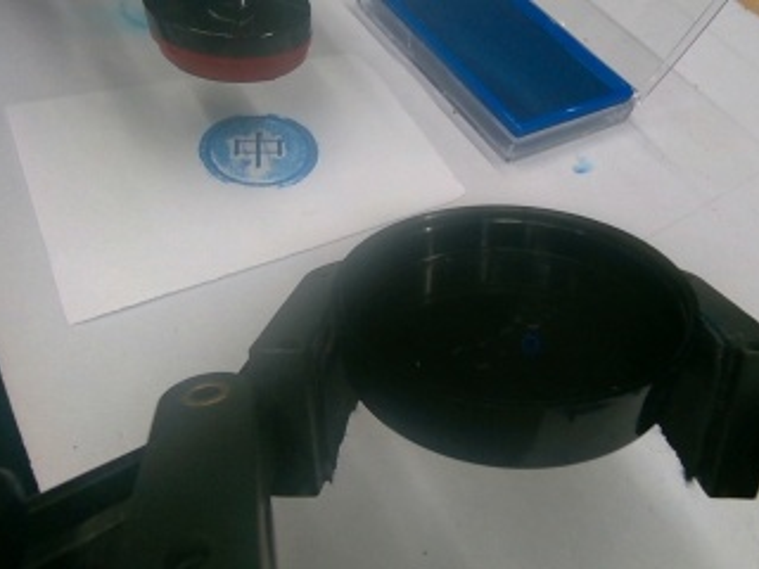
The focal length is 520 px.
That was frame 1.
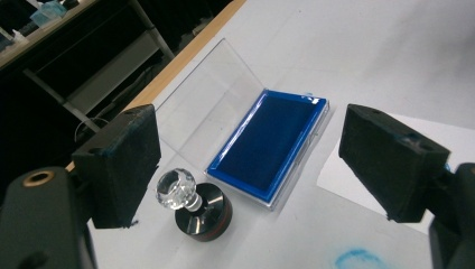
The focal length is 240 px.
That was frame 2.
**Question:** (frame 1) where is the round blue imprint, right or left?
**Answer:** left

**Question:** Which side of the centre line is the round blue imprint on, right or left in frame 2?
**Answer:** right

